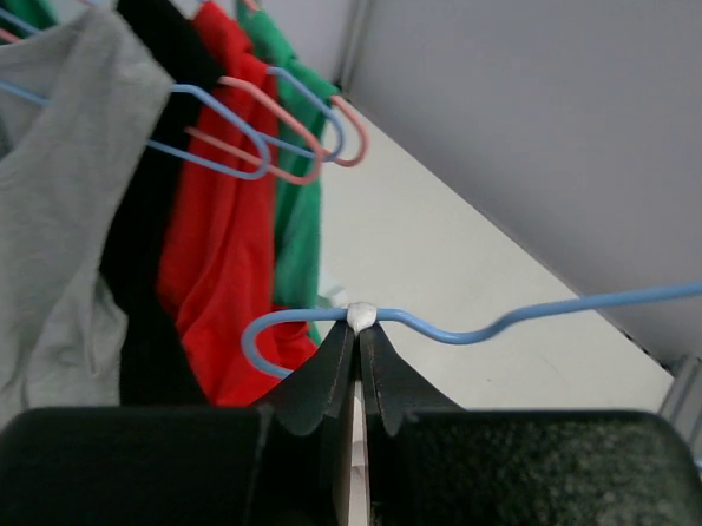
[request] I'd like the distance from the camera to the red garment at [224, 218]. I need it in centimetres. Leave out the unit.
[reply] 31.6
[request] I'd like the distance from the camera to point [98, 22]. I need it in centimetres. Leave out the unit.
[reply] 21.2
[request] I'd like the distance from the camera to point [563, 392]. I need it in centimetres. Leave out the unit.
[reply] 56.5
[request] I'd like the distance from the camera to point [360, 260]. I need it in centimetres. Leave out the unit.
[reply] 61.3
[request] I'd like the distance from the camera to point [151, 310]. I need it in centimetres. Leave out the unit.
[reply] 37.6
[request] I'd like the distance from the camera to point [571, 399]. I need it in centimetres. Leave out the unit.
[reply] 56.2
